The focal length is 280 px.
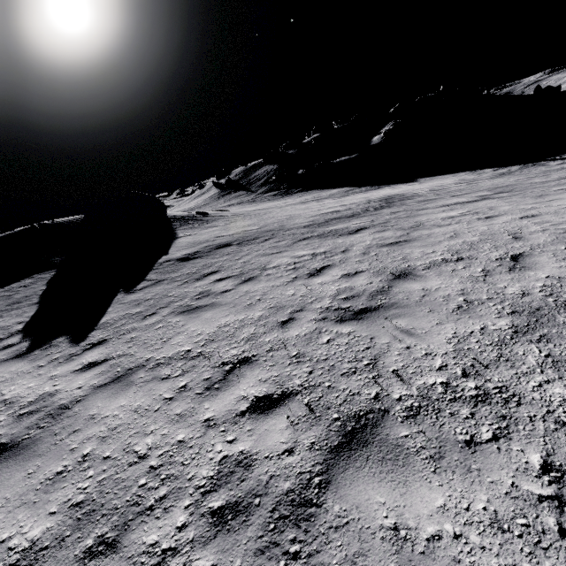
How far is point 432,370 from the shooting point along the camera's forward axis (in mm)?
3422

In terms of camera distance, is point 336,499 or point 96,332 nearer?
point 336,499

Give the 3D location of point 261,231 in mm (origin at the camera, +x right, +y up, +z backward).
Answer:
(-1177, 2809, -15367)

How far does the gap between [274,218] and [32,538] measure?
18.1 metres

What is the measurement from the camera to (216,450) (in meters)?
3.07

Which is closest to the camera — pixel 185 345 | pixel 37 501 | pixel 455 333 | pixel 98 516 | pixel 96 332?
pixel 98 516

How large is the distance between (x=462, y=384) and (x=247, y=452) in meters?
2.46

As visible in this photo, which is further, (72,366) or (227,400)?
(72,366)

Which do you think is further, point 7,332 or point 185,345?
point 7,332

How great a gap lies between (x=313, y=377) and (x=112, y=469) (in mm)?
2531

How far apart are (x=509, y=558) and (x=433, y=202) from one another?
48.9 feet

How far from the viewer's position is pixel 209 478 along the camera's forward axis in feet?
9.17

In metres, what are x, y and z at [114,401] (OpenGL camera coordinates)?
(-2.57, -1.80, -4.32)

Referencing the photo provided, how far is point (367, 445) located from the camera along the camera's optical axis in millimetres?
2734

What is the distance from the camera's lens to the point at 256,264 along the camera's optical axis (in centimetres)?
945

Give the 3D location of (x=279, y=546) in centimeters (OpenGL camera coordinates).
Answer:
(-3, -200, -215)

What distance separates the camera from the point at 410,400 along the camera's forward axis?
10.2 ft

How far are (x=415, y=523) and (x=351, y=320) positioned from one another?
305 centimetres

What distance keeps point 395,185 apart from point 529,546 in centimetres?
4094

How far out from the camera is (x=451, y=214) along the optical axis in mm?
10422

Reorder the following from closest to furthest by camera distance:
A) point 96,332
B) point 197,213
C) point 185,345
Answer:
point 185,345, point 96,332, point 197,213

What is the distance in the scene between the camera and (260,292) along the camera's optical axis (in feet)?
23.3

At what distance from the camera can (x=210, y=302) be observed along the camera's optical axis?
7270 millimetres
